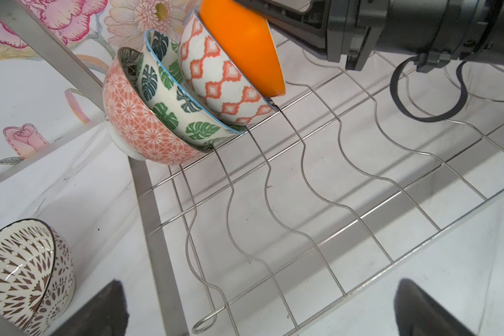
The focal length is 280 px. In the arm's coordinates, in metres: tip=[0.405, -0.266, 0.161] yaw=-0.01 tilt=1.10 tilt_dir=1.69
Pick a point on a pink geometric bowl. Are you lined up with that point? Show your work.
Pink geometric bowl: at (138, 127)
Going straight down, the gripper lands at: (309, 326)
Error right in the picture ≈ -0.106 m
Error up in the picture ≈ 0.119 m
Picture right, in the arm's axes = (cos(yaw), sin(yaw)) = (cos(-0.01), sin(-0.01)) = (1.000, -0.010)
Picture up, in the arm's axes = (-sin(yaw), cos(yaw)) = (0.010, 1.000)
Move = error right · picture right + error up · picture up = -0.106 · (1.000, -0.010) + 0.119 · (0.010, 1.000) = (-0.105, 0.120) m
Target = tip + move = (0.405, -0.266) + (-0.105, 0.120) = (0.300, -0.146) m
Length of the move = √((-0.105)² + 0.120²) = 0.159 m
Lined up (within 0.02 m)? 0.159 ≥ 0.02, so no
